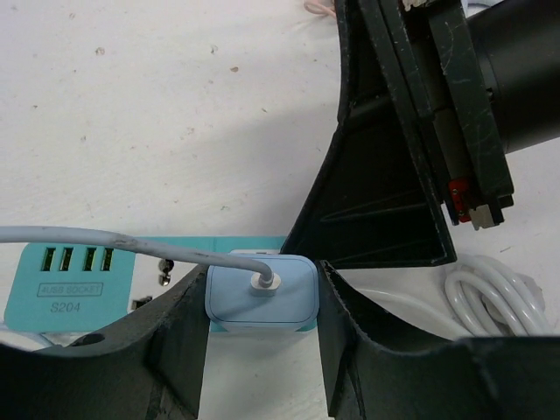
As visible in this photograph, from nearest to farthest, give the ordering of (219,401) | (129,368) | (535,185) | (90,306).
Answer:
1. (129,368)
2. (90,306)
3. (219,401)
4. (535,185)

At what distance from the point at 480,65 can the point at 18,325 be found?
22.6cm

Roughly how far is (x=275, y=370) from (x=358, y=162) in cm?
13.3

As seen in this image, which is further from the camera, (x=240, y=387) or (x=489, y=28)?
(x=240, y=387)

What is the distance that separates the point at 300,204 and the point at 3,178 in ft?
0.651

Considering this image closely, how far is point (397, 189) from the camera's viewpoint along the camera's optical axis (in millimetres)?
135

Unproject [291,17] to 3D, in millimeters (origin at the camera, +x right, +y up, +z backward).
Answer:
(6, 182, -316)

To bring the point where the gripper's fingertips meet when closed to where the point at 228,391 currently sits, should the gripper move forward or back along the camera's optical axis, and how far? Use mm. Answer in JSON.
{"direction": "forward", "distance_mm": 43}

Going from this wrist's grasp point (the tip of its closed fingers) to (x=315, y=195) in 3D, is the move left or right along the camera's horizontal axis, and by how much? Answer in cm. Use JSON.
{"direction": "right", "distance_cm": 2.1}

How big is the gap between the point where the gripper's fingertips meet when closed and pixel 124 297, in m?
0.077

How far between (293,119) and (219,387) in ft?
0.640

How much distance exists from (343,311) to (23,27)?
0.340 m

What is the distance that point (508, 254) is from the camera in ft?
0.816

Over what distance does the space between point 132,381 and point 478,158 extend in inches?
4.72

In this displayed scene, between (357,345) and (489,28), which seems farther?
(489,28)

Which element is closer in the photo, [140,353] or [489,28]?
[140,353]

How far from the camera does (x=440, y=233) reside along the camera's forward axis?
4.99 inches

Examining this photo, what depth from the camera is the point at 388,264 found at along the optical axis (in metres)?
0.142

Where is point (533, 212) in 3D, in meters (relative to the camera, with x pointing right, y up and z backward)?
(0.196, 0.001, -0.266)

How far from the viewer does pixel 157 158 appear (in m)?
0.242

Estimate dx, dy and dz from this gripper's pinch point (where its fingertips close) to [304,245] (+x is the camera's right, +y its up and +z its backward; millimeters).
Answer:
(17, 9, -13)

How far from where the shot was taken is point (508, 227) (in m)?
0.258

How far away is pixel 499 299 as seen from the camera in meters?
0.225

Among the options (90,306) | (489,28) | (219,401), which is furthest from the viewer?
(219,401)

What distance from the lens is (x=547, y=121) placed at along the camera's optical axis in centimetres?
11.9

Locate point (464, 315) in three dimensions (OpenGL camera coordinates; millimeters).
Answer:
(119, -68, -225)

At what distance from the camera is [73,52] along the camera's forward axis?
26.9cm
